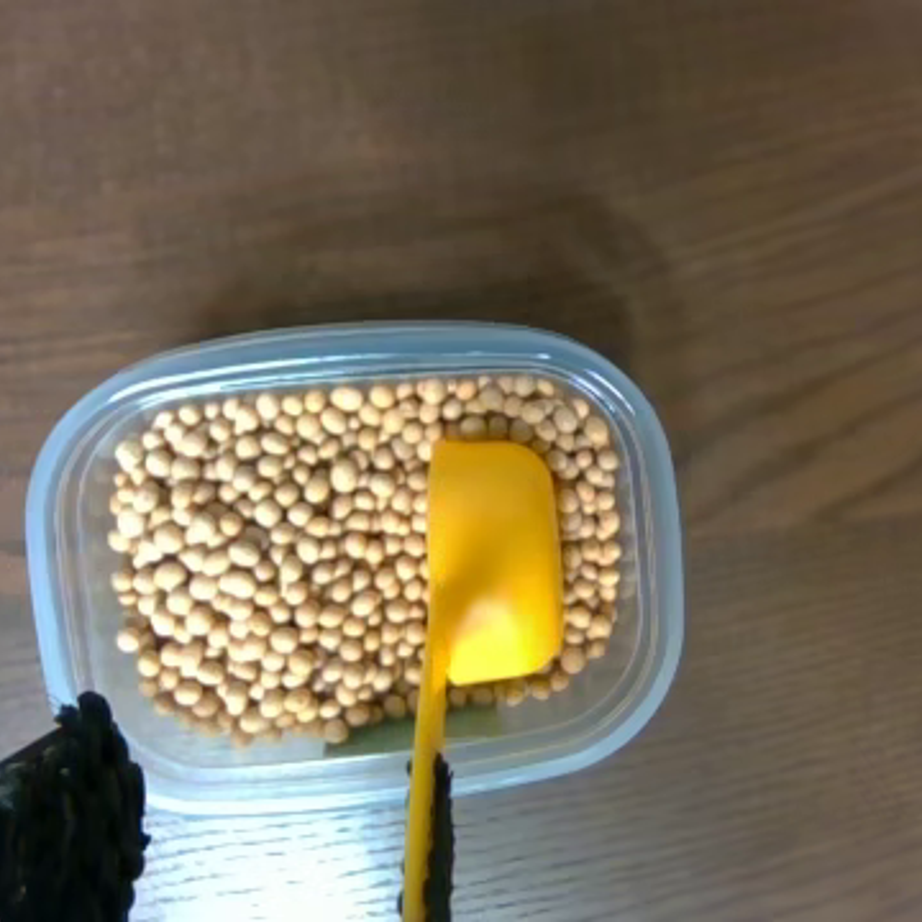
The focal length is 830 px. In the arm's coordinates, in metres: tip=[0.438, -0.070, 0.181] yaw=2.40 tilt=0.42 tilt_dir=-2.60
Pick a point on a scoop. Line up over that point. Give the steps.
Scoop: pixel (490, 513)
Spot straight below the gripper: (464, 584)
Gap right in the image ≈ 0.007 m
Gap up in the image ≈ 0.017 m
Image right, in the arm's axes = (cos(yaw), sin(yaw)) = (cos(2.40), sin(2.40)) = (-0.737, 0.675)
Image up, in the arm's axes = (-sin(yaw), cos(yaw)) = (-0.675, -0.737)
Move = gap right · image right + gap up · image up = 0.007 · (-0.737, 0.675) + 0.017 · (-0.675, -0.737) = (-0.017, -0.008) m
Goal = tip + move = (0.438, -0.070) + (-0.017, -0.008) = (0.421, -0.078) m
Length of the move = √((-0.017)² + (-0.008)²) = 0.019 m
Lined up before moving (within 0.02 m)? 0.019 < 0.02, so yes
